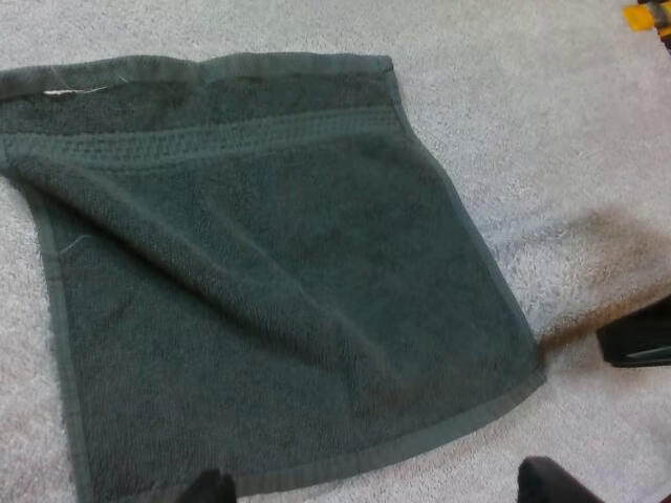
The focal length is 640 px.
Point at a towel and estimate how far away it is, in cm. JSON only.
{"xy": [285, 309], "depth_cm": 30.4}
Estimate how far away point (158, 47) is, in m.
0.324
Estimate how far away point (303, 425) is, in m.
0.305
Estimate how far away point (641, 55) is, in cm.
46.1
